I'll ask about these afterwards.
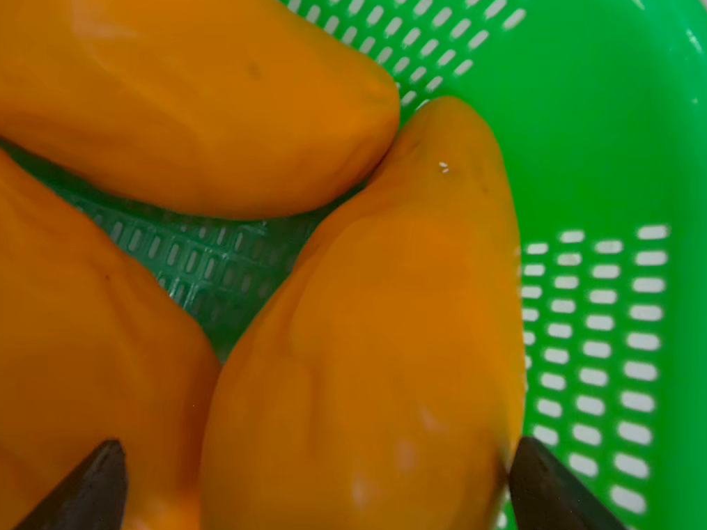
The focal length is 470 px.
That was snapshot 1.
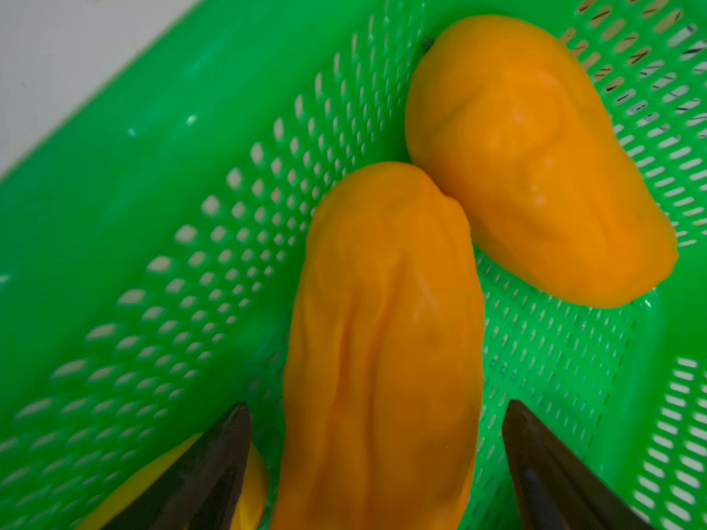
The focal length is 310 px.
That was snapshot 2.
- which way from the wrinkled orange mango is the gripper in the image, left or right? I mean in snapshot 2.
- left
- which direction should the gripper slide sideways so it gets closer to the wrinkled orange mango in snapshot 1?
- left
